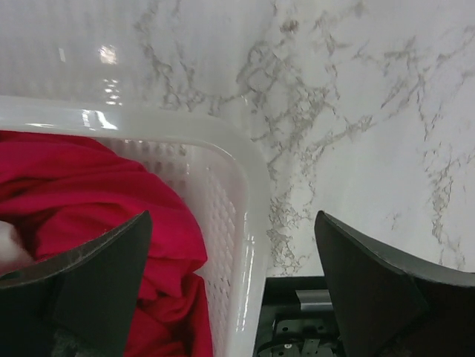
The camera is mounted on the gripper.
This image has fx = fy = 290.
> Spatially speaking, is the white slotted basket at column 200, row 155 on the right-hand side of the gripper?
No
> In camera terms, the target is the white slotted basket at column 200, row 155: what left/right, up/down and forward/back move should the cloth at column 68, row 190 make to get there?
3.0 inches to the right, then 1.0 inches up, then 2.2 inches forward
